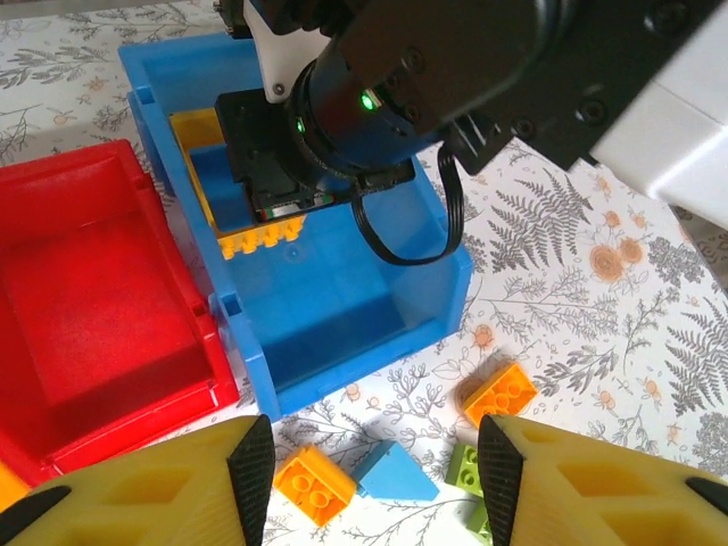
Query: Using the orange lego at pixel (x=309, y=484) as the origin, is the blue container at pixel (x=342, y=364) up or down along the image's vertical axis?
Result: Up
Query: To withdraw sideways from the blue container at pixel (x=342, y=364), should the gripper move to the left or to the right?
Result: Right
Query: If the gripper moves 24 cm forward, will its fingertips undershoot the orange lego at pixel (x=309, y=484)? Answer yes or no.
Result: No
